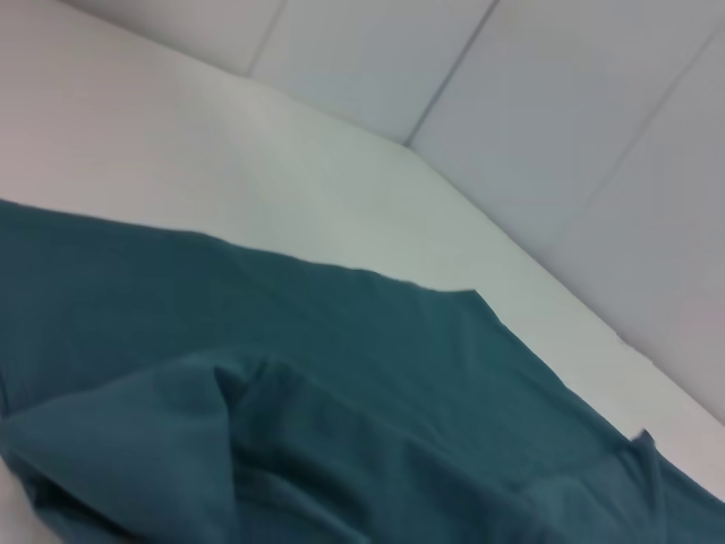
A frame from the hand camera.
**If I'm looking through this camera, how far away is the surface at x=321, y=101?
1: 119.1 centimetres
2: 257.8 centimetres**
1: 119.1 centimetres

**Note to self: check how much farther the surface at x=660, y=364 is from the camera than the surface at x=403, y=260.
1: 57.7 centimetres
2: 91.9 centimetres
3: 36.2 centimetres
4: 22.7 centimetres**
4: 22.7 centimetres

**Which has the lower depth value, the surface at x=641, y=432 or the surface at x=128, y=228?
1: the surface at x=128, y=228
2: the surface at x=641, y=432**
1: the surface at x=128, y=228

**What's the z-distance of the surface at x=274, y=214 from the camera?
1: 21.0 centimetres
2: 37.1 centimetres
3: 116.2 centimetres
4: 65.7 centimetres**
4: 65.7 centimetres

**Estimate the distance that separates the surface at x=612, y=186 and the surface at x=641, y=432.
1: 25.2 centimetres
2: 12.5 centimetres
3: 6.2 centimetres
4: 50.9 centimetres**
4: 50.9 centimetres

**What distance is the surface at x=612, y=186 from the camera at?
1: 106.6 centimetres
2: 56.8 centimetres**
1: 106.6 centimetres

